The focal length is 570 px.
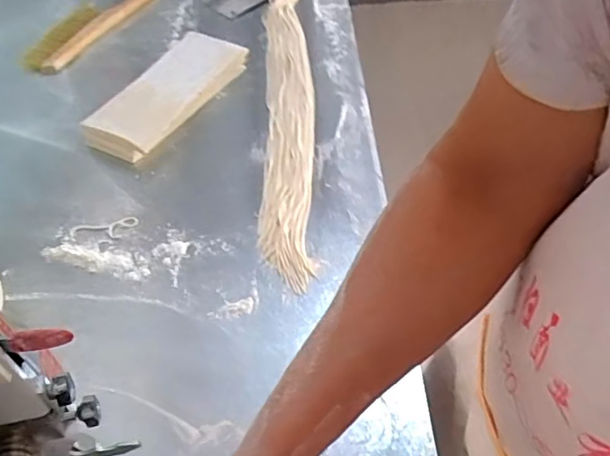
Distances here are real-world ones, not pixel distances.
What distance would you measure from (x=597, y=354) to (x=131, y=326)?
1.836 feet

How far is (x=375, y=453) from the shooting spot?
60.0 centimetres

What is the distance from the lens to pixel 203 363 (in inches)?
26.73

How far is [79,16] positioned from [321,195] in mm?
675

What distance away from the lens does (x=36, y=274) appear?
0.764 meters

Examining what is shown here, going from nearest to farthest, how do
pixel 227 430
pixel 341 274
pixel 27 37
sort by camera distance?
pixel 227 430 → pixel 341 274 → pixel 27 37

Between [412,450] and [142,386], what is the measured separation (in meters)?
0.316

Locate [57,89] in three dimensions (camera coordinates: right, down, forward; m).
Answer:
(-0.463, -0.259, 1.056)

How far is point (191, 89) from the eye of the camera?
3.236 ft

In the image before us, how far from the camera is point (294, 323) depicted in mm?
710

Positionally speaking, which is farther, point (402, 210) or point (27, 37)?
point (27, 37)

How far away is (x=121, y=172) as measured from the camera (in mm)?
911

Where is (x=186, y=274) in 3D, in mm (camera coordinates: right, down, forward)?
(-163, 65, 768)

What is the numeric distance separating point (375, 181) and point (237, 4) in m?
0.597

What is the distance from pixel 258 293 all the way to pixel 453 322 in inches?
14.81

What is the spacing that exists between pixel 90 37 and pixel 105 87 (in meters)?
0.140

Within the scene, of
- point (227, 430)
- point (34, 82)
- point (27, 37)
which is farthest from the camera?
point (27, 37)

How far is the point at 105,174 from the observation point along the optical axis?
0.915 meters

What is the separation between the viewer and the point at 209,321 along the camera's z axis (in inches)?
28.28

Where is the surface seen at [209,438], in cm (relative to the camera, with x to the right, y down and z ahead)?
(-10.6, 23.5, 61.1)

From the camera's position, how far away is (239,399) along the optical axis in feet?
2.112
